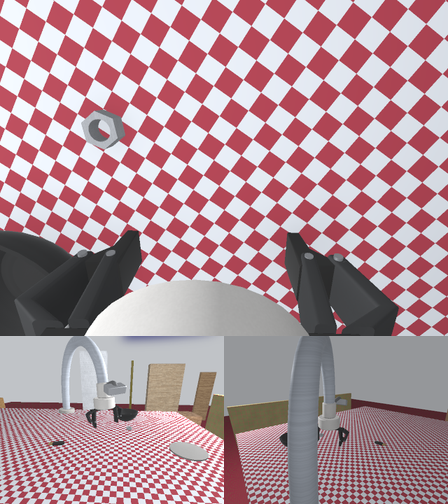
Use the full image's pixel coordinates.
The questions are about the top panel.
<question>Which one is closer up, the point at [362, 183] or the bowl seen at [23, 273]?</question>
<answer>the point at [362, 183]</answer>
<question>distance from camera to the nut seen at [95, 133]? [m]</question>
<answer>~0.150m</answer>
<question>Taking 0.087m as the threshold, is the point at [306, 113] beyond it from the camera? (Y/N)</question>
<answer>Y</answer>
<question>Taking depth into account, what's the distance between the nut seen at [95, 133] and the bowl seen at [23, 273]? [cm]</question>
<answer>~12.7cm</answer>
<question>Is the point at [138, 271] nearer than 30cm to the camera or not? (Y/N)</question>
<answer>Y</answer>
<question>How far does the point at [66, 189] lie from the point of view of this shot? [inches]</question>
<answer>~6.6in</answer>
